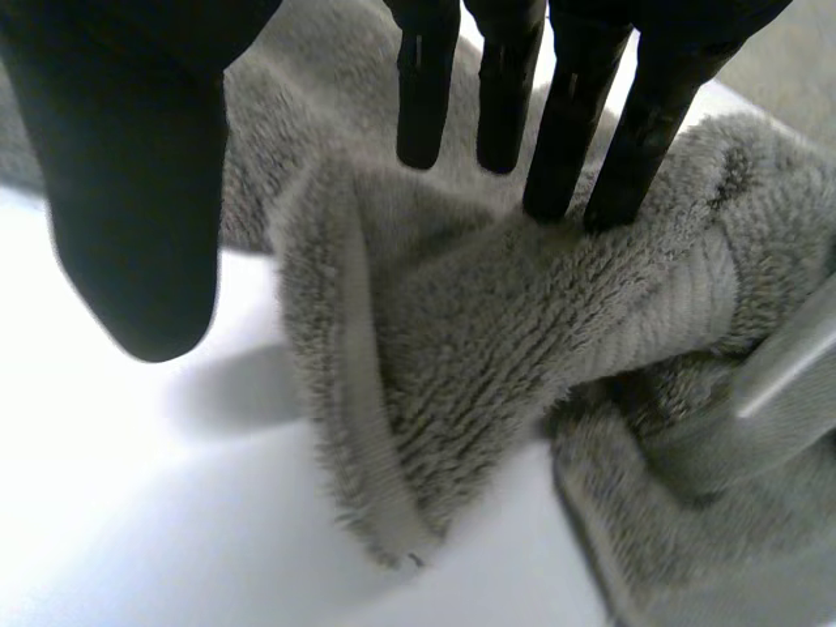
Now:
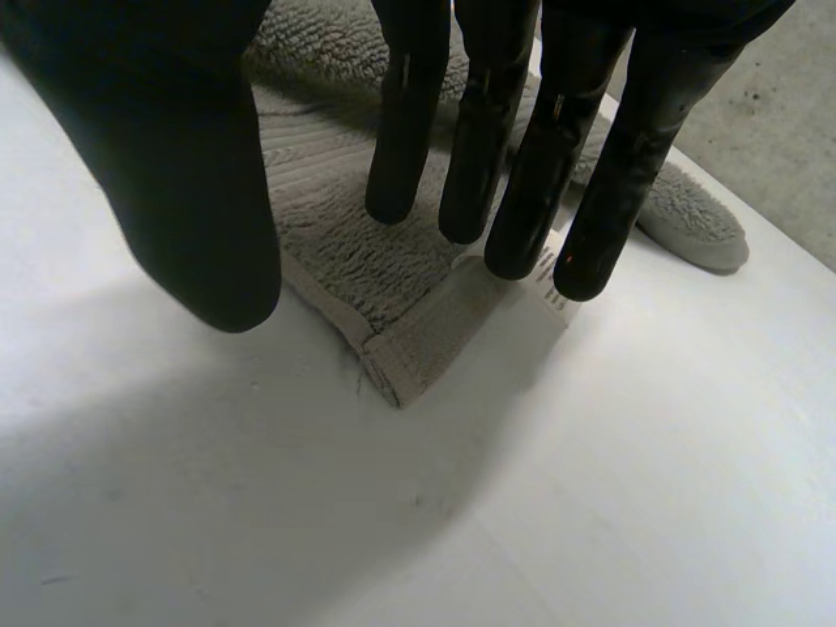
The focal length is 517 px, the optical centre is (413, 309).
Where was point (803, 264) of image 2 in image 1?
out of view
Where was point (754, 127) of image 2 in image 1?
out of view
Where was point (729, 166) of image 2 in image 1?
out of view
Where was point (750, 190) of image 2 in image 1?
out of view
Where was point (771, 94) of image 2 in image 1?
out of view
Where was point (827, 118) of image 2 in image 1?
out of view
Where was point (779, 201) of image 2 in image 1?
out of view
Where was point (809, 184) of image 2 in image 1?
out of view
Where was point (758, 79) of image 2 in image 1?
out of view
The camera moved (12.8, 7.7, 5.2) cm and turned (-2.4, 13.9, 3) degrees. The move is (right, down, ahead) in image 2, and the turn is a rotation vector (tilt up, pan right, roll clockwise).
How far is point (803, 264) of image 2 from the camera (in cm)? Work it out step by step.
Same point in image 1: out of view, so can't triangulate
Estimated depth: about 44.0 cm
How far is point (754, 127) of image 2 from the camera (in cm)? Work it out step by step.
Same point in image 1: out of view, so can't triangulate
Estimated depth: about 50.4 cm
